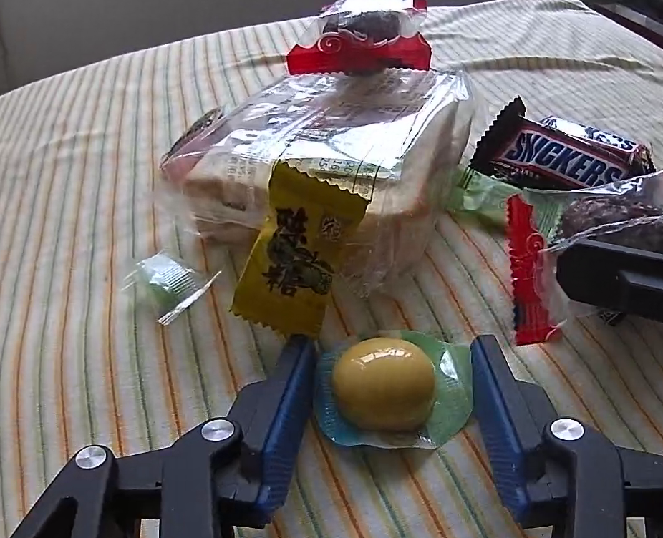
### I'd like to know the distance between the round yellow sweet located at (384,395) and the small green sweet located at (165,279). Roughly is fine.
roughly 8cm

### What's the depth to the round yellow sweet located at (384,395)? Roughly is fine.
Depth: 11cm.

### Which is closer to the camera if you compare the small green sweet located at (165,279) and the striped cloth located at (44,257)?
It looks like the small green sweet is nearer.

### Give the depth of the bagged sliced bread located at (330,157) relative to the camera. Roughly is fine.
12cm from the camera.

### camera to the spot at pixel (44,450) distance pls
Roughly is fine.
Looks like 11cm.

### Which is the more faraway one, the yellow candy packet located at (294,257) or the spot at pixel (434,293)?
My answer is the spot at pixel (434,293).

